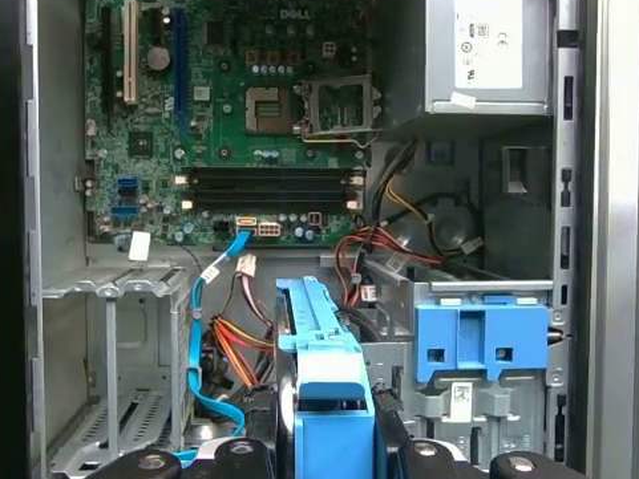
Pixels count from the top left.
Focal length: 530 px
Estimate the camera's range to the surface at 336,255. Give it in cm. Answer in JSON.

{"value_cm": 45.7}

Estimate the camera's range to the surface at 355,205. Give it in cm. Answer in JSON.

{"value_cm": 44.7}

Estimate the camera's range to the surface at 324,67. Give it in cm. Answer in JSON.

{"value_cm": 45.1}

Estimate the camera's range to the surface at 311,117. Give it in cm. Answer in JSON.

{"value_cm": 45.2}

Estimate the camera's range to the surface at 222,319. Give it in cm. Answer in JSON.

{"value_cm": 43.6}

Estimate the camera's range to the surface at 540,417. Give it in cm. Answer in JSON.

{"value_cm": 34.5}

